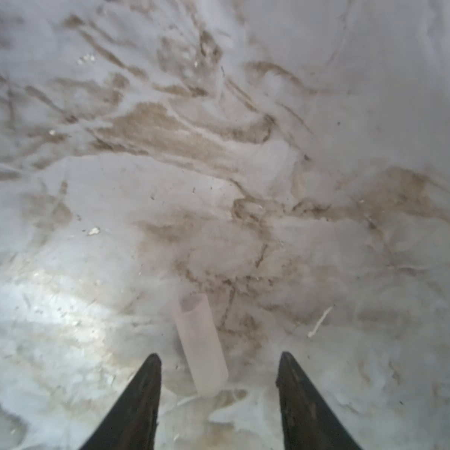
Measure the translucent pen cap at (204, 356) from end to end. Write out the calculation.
True size ≈ 4.7 cm
Endpoints: (187, 296), (215, 394)
Size in the image = √((215 − 187)² + (394 − 296)²) = 102 px
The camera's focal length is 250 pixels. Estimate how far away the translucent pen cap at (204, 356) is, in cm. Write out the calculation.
Distance = focal length × true size / size in the image = 250 × 4.7 / 102 = 11.5 cm
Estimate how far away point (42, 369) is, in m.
0.101
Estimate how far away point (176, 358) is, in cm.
11.2
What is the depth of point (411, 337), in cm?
13.7
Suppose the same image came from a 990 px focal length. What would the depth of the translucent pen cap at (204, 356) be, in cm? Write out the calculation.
Distance = focal length × true size / size in the image = 990 × 4.7 / 102 = 45.6 cm
